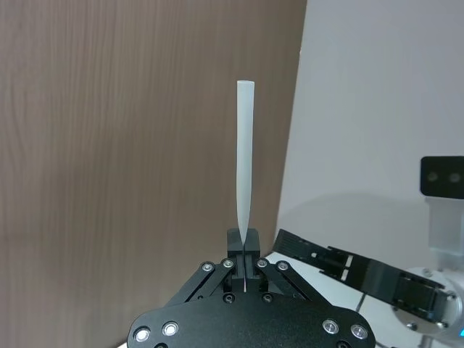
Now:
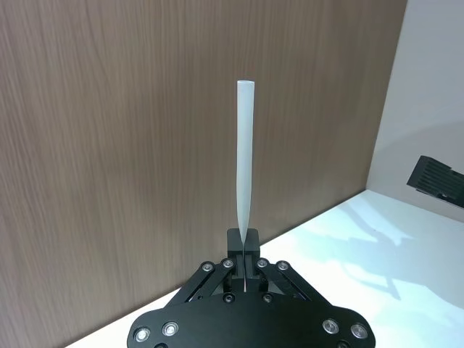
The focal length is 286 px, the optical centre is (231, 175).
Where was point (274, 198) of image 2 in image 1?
[188, 262]
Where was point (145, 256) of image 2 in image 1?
[44, 335]
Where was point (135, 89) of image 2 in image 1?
[53, 163]
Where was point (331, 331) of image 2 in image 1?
on the gripper
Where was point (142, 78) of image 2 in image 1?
[60, 154]
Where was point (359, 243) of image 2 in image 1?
hidden
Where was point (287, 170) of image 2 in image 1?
[200, 235]
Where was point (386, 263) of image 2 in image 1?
hidden
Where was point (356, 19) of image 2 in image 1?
[255, 110]
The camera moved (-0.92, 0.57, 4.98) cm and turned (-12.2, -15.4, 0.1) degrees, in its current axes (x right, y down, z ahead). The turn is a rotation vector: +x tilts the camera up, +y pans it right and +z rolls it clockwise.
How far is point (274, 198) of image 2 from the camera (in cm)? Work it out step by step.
Match in image 1: (188, 262)
Lens distortion: small
With the camera's turn undone = (188, 262) rotated by (12.2, 15.4, -0.1) degrees = (266, 198)
Shift in x = 266 - 274 = -8 px, too small to triangulate
Estimated depth ≈ 52.6 cm
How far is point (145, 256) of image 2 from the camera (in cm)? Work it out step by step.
Match in image 1: (44, 335)
Lens distortion: small
With the camera's turn undone = (44, 335) rotated by (12.2, 15.4, -0.1) degrees = (150, 249)
Shift in y = 249 - 256 = -7 px, too small to triangulate
Estimated depth ≈ 37.5 cm
